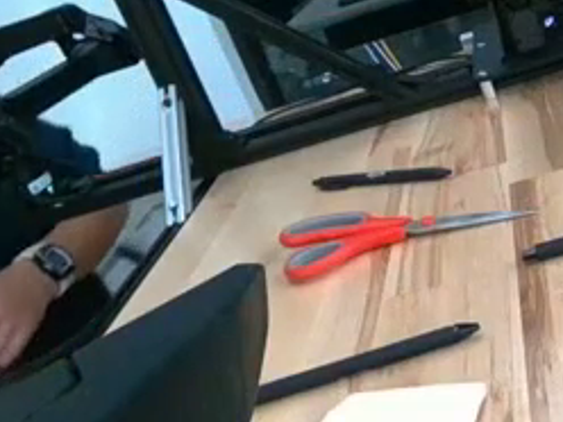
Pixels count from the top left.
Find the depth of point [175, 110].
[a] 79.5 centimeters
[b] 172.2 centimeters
a
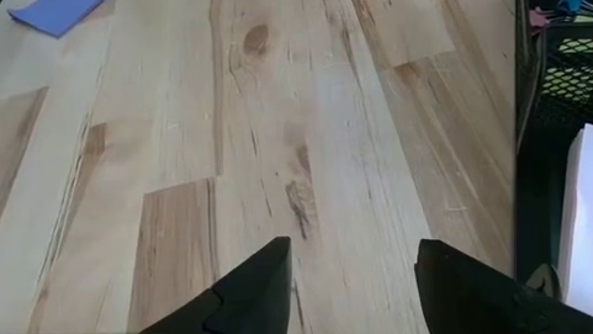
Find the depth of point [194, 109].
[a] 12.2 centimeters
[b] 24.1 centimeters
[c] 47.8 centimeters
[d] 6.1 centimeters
b
